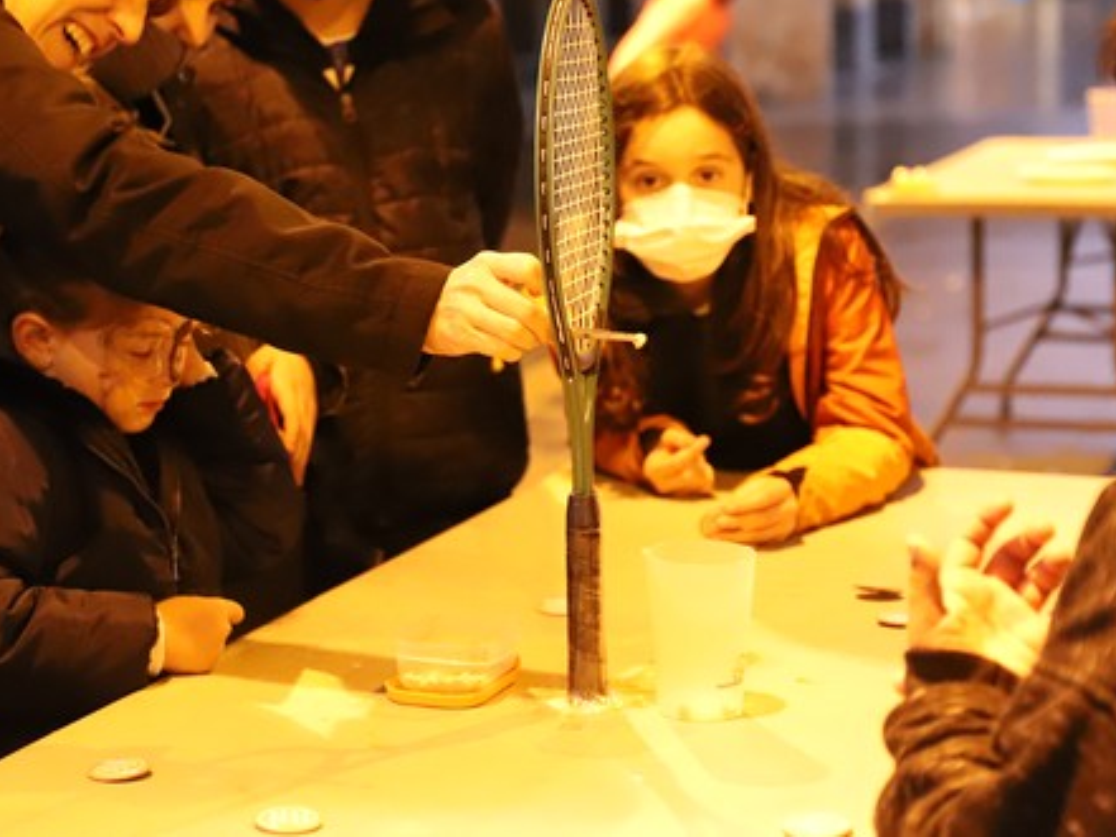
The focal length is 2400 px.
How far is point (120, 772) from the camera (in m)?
2.059
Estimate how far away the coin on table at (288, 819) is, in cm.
193.5
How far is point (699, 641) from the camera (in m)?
2.182
